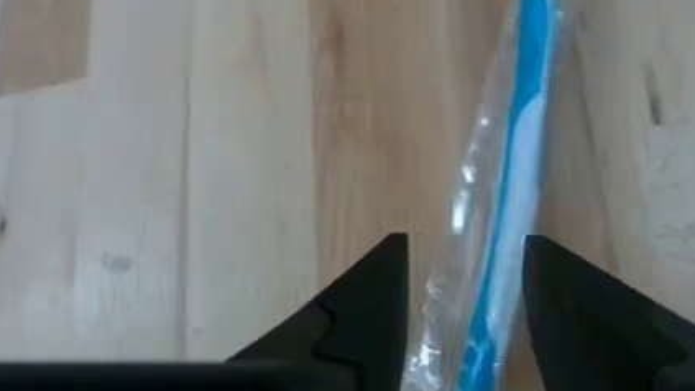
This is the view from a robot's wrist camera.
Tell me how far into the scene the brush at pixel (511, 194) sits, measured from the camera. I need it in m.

0.13 meters

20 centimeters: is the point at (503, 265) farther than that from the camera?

nope

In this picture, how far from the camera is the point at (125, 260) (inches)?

7 inches

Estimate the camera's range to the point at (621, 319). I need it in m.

0.07 meters

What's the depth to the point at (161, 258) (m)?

0.17 meters

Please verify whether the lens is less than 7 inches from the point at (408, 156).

yep

